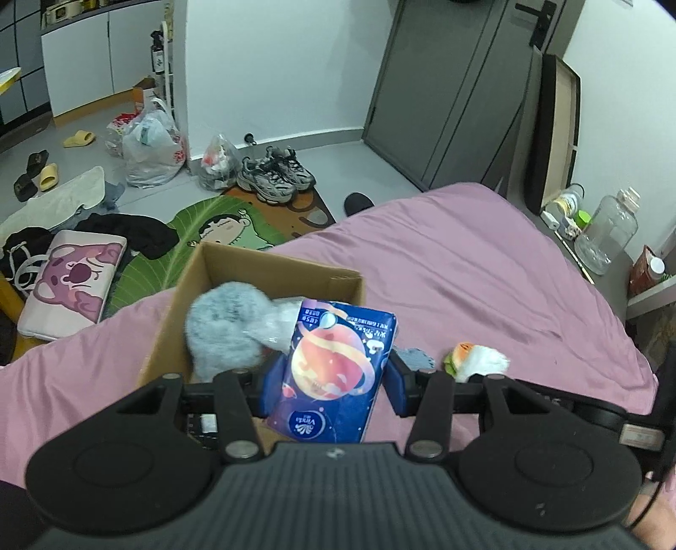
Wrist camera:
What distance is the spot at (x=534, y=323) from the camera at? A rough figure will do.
About 0.38 m.
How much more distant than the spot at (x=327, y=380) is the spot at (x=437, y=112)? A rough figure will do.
About 0.98 m.
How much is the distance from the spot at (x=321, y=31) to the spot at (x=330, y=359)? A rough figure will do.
About 1.28 m.
